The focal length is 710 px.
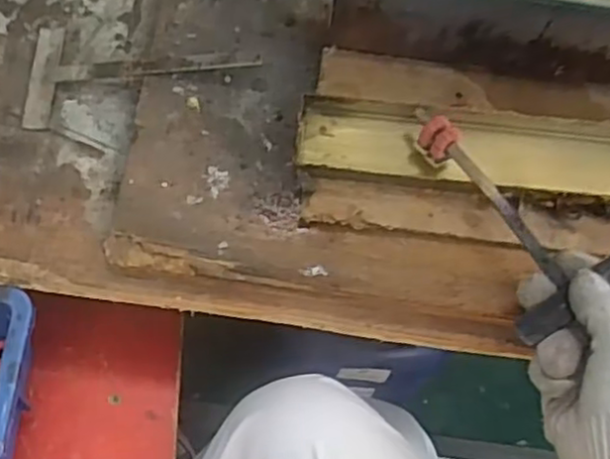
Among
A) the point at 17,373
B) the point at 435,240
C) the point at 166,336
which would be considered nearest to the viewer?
the point at 17,373

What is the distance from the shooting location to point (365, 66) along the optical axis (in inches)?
21.95

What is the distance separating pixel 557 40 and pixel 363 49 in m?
0.132

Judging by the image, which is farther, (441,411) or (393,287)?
(441,411)

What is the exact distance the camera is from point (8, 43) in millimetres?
569

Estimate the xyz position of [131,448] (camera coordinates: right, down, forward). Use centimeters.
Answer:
(-13.0, 16.3, 50.4)

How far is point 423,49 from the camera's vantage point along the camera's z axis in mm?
540

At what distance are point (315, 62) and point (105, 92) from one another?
16.2 centimetres

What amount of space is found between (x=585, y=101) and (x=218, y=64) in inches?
10.81

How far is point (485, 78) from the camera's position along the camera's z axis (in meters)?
0.564

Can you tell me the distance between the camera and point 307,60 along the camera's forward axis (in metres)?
0.560

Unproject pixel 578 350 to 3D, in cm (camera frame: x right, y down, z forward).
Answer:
(16.1, 7.3, 42.6)

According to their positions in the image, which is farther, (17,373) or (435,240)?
(435,240)

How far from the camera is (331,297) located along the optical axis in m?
0.480

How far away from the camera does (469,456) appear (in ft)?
3.364

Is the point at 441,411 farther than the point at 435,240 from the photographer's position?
Yes

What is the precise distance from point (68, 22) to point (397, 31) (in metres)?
0.261

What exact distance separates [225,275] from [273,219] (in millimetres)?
53

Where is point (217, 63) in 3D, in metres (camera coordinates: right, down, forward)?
(-0.065, -0.119, 0.537)

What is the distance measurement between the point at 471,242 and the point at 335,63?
0.172 metres

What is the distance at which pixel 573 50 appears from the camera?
524 mm

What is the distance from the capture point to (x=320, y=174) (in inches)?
19.52

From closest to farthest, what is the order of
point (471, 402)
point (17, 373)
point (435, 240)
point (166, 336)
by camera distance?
point (17, 373), point (435, 240), point (166, 336), point (471, 402)
